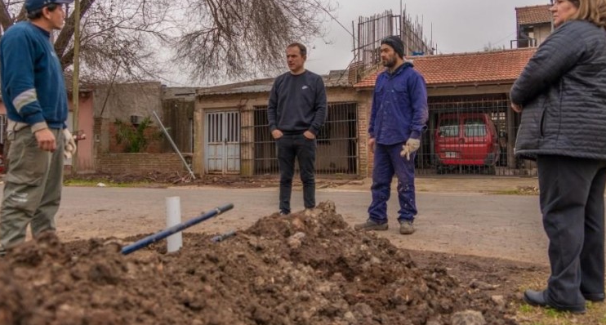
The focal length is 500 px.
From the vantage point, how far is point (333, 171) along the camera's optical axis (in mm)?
17168

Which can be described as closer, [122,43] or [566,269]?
[566,269]

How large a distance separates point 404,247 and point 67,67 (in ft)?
59.1

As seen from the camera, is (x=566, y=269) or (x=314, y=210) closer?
(x=566, y=269)

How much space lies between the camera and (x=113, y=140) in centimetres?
2076

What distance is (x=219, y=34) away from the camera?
17.3m

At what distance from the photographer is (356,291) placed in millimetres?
2723

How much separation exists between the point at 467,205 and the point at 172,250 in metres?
5.82

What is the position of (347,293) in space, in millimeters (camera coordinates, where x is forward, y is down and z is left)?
(2648, 694, -235)

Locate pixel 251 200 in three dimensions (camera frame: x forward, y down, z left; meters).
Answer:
(8.64, 0.66, 0.90)

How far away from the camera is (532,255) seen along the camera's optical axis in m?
4.10

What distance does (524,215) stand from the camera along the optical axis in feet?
21.2

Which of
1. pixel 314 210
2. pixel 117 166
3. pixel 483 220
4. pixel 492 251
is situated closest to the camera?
pixel 314 210

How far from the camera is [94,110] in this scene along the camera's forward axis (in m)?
20.1

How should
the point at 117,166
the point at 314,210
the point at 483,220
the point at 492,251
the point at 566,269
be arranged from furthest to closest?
the point at 117,166 → the point at 483,220 → the point at 492,251 → the point at 314,210 → the point at 566,269

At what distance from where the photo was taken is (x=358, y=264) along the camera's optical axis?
298cm

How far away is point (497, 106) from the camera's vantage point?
49.1ft

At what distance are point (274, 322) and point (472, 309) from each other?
1.18 m

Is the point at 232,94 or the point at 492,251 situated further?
the point at 232,94

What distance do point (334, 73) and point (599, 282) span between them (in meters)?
20.4

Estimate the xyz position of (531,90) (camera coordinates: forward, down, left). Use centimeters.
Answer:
(276, -40, -126)

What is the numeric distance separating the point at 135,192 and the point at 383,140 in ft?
24.6

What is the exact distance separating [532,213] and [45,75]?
5942mm
